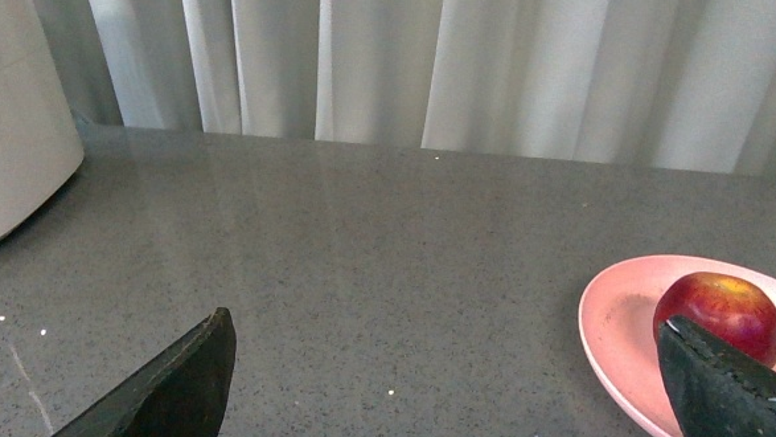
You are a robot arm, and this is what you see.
Is the tool tip closer to the apple or the plate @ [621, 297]?
Answer: The apple
